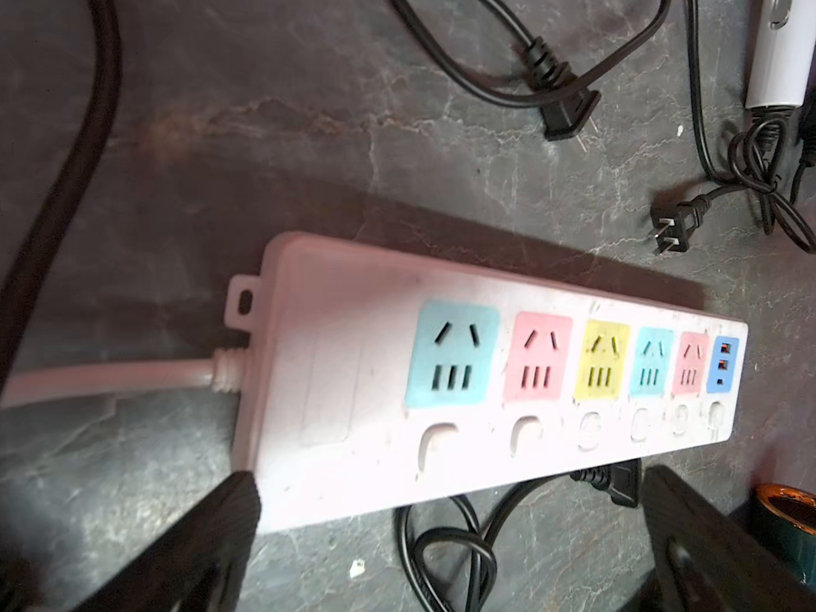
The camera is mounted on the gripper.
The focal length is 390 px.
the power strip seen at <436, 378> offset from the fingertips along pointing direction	1.6 inches
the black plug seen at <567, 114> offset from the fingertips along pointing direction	4.9 inches
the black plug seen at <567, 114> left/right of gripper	right
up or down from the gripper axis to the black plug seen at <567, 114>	up
